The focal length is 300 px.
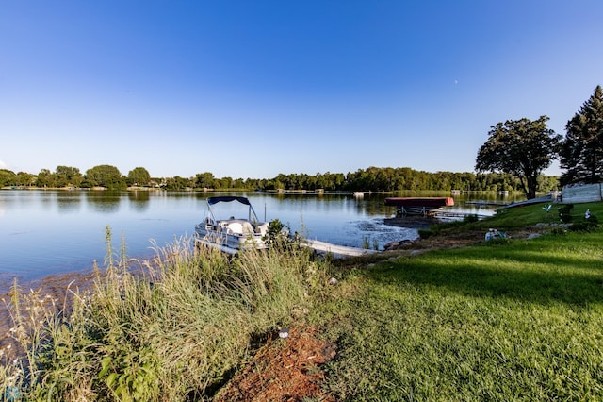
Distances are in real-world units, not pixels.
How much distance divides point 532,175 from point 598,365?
39.1 metres

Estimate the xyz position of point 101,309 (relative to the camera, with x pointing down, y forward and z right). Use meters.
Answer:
(1.79, 4.90, -3.32)

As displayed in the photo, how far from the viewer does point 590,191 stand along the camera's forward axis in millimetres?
19047

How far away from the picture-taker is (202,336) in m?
4.02

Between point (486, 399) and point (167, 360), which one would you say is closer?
point (486, 399)

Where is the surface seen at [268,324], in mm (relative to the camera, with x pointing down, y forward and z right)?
(1903, 4578, -518)

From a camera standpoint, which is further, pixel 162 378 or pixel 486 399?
pixel 162 378

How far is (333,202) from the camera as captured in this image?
55188 mm

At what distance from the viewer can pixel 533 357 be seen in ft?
10.0

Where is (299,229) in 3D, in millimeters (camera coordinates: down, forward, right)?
(2094, 21562, -172)

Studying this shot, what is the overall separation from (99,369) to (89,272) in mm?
10232

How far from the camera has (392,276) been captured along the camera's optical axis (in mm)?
6324

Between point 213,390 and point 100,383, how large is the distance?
1.18m

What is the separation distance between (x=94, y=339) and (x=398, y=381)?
365 cm

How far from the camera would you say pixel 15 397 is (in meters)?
2.89

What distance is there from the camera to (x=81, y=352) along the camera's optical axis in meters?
3.14

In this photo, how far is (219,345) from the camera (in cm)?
404

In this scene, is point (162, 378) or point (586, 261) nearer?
point (162, 378)

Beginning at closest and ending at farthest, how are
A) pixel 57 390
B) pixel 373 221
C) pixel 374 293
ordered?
1. pixel 57 390
2. pixel 374 293
3. pixel 373 221

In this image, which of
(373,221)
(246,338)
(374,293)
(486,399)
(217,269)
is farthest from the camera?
(373,221)

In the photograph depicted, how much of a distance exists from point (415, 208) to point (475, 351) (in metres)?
30.0

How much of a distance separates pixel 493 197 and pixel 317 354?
84.8 m

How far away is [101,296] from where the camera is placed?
4684 mm
